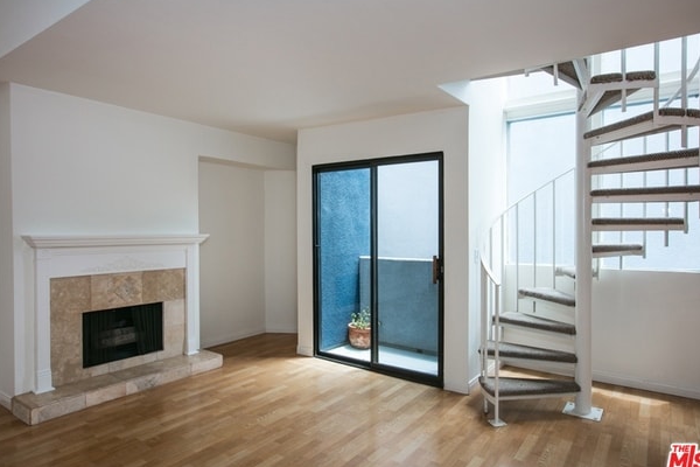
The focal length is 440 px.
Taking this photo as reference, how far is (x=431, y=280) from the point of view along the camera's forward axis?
393cm

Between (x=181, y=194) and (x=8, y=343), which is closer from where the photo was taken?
(x=8, y=343)

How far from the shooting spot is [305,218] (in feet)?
15.4

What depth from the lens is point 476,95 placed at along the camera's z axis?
3806 mm

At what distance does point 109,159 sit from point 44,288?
1.17m

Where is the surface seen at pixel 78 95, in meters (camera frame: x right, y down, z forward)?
(-2.17, -1.11, 3.50)

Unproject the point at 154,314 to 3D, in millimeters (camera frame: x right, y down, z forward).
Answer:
(-1857, 771, 4151)

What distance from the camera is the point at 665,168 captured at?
289 centimetres

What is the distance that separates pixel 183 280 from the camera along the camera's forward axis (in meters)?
4.32

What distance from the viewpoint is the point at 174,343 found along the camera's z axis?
4.26 metres

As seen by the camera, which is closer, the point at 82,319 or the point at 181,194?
the point at 82,319

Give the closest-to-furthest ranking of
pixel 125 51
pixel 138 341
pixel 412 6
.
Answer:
pixel 412 6
pixel 125 51
pixel 138 341

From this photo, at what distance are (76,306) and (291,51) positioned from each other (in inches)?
106

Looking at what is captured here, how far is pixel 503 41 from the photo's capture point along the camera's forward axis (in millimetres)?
2418

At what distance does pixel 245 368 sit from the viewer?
429cm

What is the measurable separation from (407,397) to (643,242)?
7.69 ft

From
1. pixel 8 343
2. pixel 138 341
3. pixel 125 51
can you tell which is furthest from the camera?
pixel 138 341

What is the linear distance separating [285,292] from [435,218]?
2697 mm

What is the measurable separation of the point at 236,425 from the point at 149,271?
1.76 meters

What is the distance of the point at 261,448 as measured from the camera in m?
2.72

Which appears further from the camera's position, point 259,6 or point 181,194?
point 181,194

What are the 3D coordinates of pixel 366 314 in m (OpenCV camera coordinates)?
(0.17, 0.82, 4.40)

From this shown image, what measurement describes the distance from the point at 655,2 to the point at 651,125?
1000 mm
